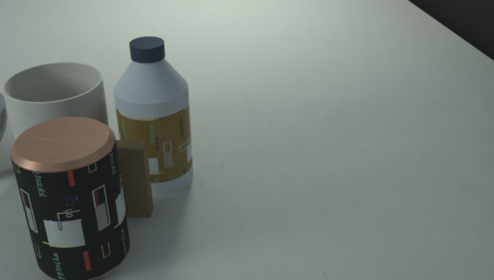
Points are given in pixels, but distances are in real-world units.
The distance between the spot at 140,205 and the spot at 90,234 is 0.087 m.
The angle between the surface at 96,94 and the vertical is 0°.
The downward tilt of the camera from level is 31°.
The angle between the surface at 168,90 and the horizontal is 53°.
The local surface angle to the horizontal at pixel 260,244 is 0°.
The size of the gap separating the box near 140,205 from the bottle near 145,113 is 0.019 m.
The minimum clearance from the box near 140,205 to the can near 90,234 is 0.014 m.
